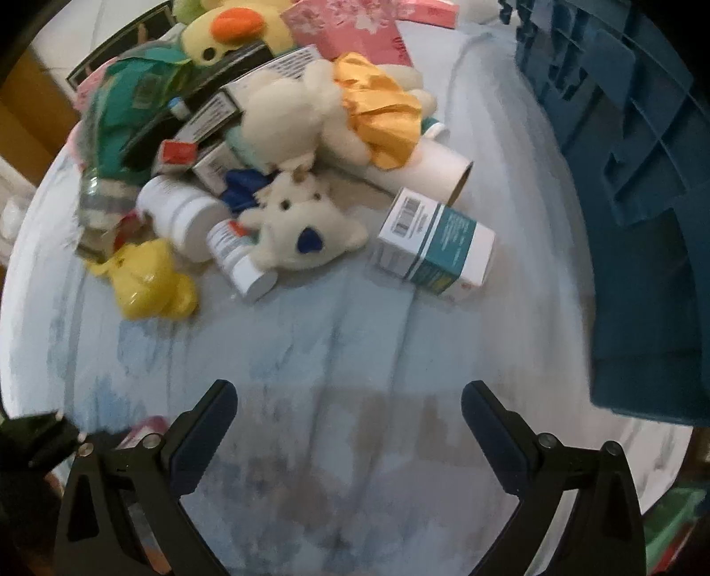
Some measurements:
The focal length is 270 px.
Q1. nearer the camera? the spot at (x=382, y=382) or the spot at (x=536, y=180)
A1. the spot at (x=382, y=382)

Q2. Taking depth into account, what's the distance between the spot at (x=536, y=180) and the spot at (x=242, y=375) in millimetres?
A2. 260 mm

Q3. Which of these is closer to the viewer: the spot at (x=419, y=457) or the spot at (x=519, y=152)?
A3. the spot at (x=419, y=457)

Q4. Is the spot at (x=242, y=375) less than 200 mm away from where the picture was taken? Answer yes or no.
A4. yes

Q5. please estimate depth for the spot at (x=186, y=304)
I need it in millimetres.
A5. 143 mm

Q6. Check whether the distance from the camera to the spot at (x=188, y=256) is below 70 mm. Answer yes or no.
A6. no

